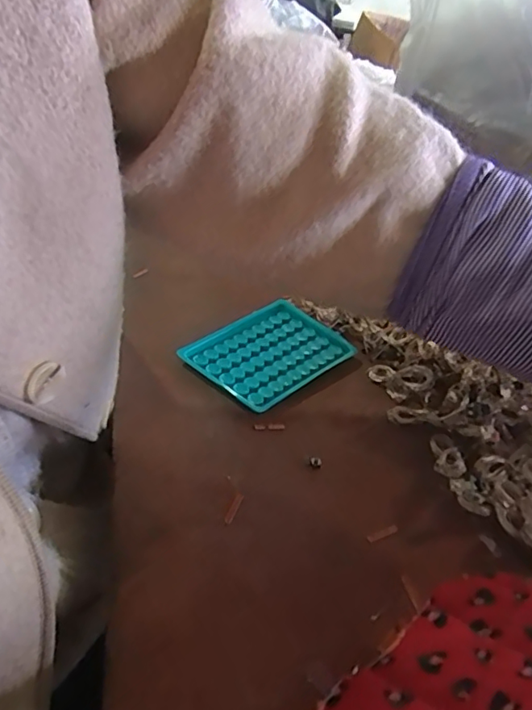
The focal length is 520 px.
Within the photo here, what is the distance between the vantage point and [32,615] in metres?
0.22

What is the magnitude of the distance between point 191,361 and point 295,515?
0.16 metres

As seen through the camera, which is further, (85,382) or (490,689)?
(85,382)

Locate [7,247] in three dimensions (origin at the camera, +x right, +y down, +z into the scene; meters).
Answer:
(-0.110, -0.046, 0.223)

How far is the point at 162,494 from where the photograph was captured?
0.32 meters

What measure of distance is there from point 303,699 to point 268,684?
16 mm

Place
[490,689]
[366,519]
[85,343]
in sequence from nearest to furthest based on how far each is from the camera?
[490,689], [85,343], [366,519]

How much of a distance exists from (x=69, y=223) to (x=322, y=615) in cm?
22.8

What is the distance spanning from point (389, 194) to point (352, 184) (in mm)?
20

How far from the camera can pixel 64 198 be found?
0.769 ft

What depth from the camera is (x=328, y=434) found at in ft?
1.26

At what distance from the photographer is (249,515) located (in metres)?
0.31

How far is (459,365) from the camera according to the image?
1.356 ft

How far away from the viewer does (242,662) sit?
0.24 meters

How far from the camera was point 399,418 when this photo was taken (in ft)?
1.34

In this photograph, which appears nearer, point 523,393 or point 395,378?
point 523,393

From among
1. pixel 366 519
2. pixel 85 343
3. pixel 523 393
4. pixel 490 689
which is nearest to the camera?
pixel 490 689

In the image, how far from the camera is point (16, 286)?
0.766 feet

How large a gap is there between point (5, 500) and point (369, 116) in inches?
9.63

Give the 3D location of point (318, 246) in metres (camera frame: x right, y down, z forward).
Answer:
(0.028, -0.058, 0.278)

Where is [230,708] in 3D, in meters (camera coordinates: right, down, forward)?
(-0.015, 0.152, 0.226)

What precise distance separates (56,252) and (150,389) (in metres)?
0.17

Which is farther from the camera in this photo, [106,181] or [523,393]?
[523,393]
